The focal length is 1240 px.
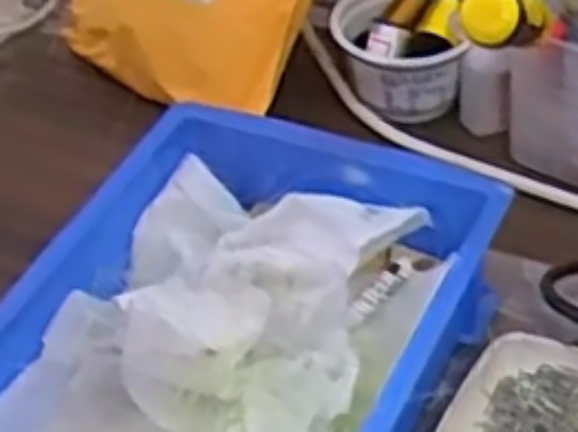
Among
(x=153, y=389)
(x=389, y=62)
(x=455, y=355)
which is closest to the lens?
(x=153, y=389)

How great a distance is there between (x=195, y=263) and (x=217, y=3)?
0.189 metres

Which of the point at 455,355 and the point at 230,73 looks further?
the point at 230,73

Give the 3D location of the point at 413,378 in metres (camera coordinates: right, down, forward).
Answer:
(0.049, 0.065, 0.491)

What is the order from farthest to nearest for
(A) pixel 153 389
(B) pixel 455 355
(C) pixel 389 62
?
(C) pixel 389 62
(B) pixel 455 355
(A) pixel 153 389

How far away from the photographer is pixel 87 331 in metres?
0.562

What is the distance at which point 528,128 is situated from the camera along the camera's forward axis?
67.7 centimetres

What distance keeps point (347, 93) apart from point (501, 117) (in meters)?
0.099

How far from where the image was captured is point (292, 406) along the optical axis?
521 millimetres

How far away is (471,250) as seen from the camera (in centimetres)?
54.0

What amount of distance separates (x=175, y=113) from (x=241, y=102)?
99 millimetres

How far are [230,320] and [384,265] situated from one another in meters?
0.106

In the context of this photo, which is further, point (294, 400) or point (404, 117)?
point (404, 117)

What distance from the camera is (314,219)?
0.614 meters

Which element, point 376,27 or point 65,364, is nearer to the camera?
point 65,364

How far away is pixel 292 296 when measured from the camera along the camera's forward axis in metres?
0.535

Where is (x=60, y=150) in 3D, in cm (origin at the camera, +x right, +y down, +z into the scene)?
(-12.9, -3.7, 72.8)

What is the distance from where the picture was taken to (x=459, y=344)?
580 mm

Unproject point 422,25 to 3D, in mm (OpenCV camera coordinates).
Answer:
(75, -108, 702)

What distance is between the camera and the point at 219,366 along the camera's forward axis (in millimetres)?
509

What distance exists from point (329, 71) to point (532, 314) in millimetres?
213

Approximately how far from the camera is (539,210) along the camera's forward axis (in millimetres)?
659

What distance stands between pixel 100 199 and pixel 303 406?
5.58 inches
